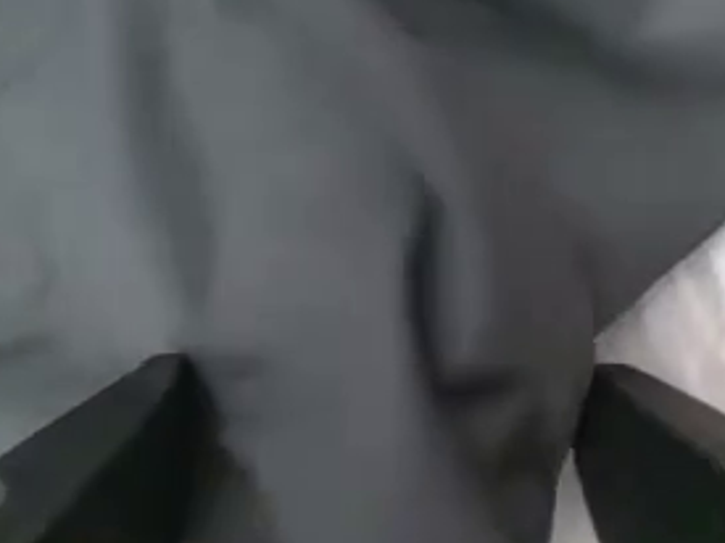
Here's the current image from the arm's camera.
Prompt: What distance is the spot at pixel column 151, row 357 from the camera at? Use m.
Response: 0.105 m

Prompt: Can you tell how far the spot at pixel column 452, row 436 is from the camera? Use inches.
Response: 3.9 in

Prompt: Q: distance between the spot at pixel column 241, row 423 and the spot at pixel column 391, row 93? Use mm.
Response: 43 mm

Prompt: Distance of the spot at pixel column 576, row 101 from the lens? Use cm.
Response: 9.8 cm

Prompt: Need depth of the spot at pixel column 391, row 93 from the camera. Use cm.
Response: 9.9 cm

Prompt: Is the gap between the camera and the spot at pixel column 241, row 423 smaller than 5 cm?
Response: no

